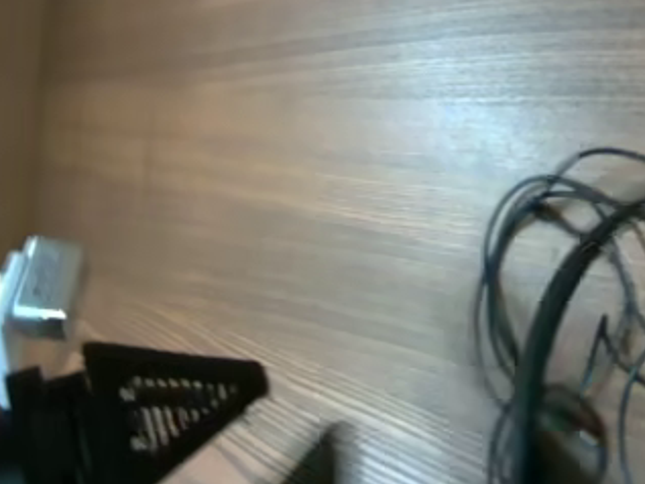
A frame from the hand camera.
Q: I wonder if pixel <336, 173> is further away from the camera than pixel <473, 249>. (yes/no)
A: Yes.
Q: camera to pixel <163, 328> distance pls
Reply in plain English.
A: 705mm or so.
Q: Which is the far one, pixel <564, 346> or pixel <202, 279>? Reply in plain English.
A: Pixel <202, 279>, by depth.
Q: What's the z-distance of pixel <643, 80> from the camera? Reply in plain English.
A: I'd estimate 364mm.
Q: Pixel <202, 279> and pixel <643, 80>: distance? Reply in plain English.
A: roughly 443mm
